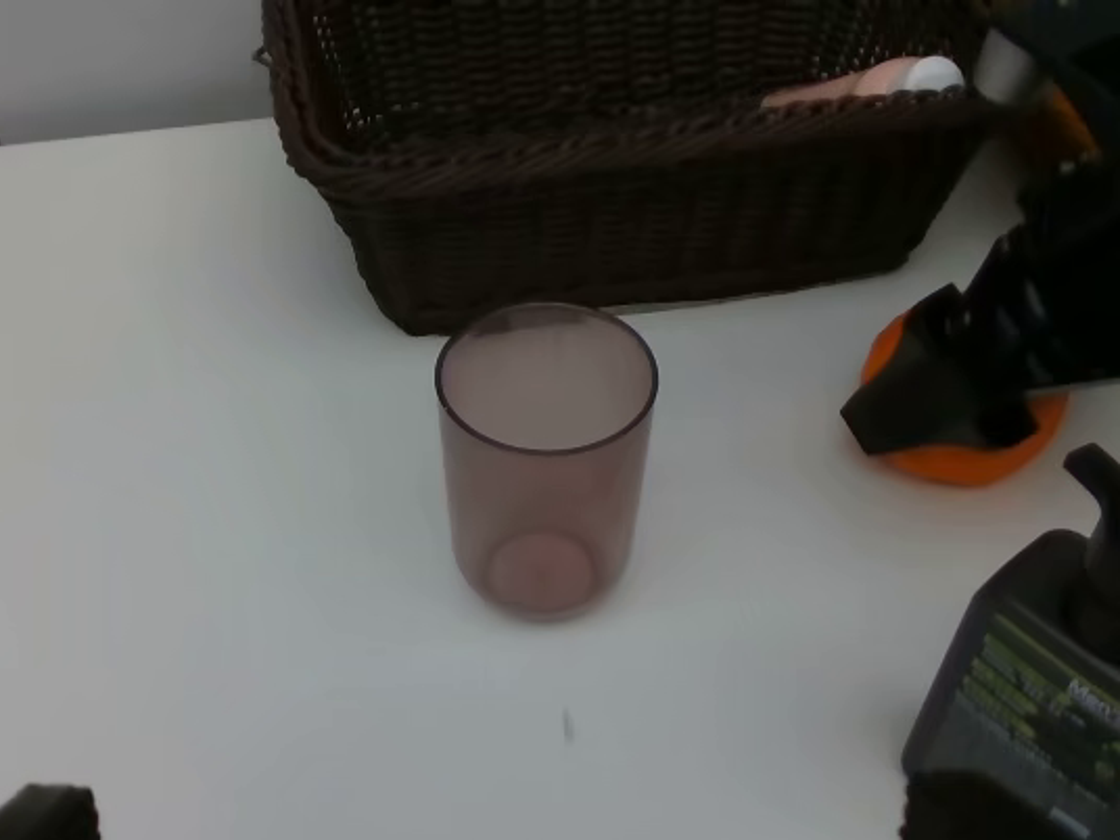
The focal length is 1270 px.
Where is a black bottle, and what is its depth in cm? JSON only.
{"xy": [1020, 711], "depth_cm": 34.8}
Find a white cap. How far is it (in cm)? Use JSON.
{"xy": [932, 74], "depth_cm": 51.2}
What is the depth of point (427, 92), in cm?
64.3
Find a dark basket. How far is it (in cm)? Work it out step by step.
Position in the image: (504, 151)
Edges: (295, 167), (962, 167)
Apparent span = 962 - 295 = 667 px
True span ~ 26.6 cm
Distance from the camera = focal length * true span / apparent span = 1270 * 26.6 / 667 = 50.6 cm
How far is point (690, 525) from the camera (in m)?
0.484
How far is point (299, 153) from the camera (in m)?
0.481
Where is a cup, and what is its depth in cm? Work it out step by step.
Position in the image: (546, 385)
Edges: (546, 304), (546, 617)
Apparent span = 617 - 304 = 313 px
True span ~ 10.9 cm
Distance from the camera = focal length * true span / apparent span = 1270 * 10.9 / 313 = 44.2 cm
